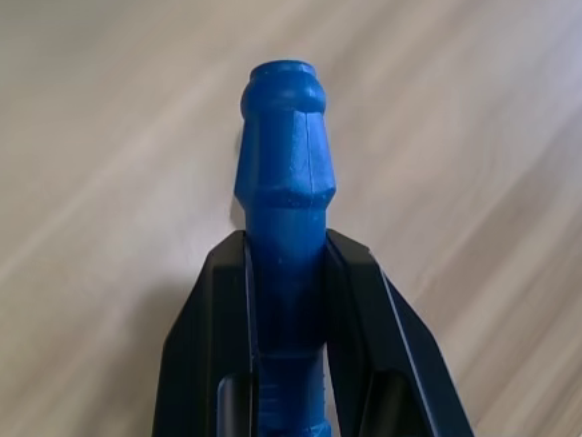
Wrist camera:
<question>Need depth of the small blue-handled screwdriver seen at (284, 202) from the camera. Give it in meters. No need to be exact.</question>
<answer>Close to 0.11 m.</answer>
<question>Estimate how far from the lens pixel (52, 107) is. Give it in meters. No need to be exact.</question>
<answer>0.14 m or so.</answer>
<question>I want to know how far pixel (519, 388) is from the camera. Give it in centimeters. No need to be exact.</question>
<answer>Estimated at 14 cm.</answer>
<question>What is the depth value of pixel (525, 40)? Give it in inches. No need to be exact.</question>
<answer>Its depth is about 7 in.</answer>
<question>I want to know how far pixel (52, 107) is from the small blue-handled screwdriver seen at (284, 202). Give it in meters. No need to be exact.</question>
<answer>Close to 0.08 m.</answer>
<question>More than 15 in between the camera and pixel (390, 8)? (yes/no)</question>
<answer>No.</answer>
